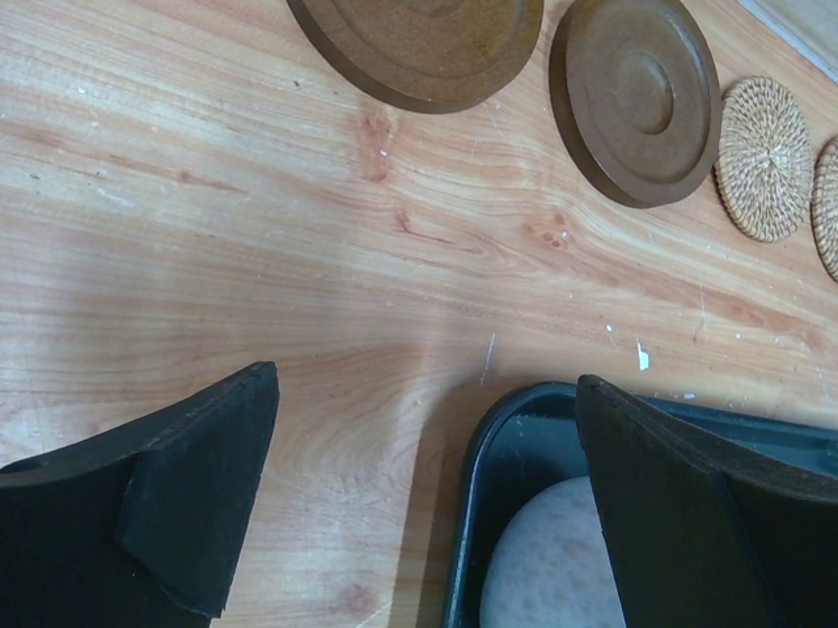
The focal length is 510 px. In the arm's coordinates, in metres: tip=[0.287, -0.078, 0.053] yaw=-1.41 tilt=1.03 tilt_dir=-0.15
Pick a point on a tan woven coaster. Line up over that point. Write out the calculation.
Tan woven coaster: pixel (764, 166)
Going straight down, the gripper lands at: (370, 376)
Gap right in the picture ≈ 0.236 m
Gap up in the picture ≈ 0.123 m
Picture right, in the arm's axes = (cos(yaw), sin(yaw)) = (cos(-1.41), sin(-1.41)) = (0.160, -0.987)
Picture up, in the arm's axes = (-sin(yaw), cos(yaw)) = (0.987, 0.160)
Move = gap right * picture right + gap up * picture up = 0.236 * (0.160, -0.987) + 0.123 * (0.987, 0.160) = (0.159, -0.213) m
New position = tip + move = (0.287, -0.078) + (0.159, -0.213) = (0.446, -0.291) m
Length of the move = sqrt(0.159^2 + (-0.213)^2) = 0.266 m
Lined up to begin with (within 0.02 m)? 0.266 >= 0.02, so no
